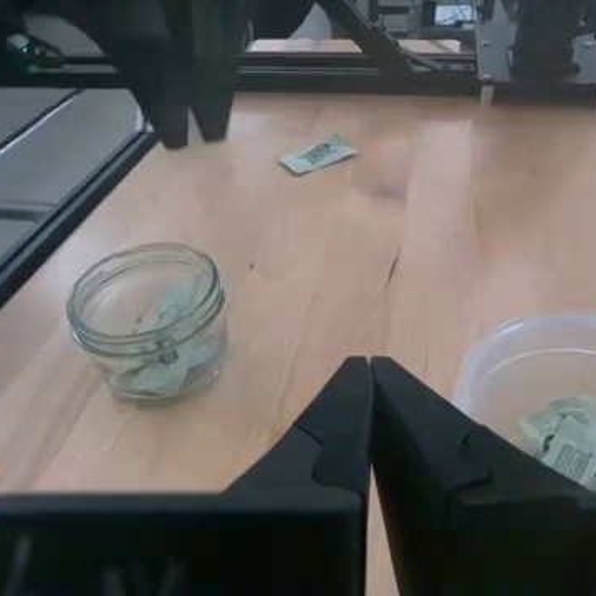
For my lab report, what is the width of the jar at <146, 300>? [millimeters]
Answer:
65 millimeters
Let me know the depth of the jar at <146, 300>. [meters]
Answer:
0.272 meters
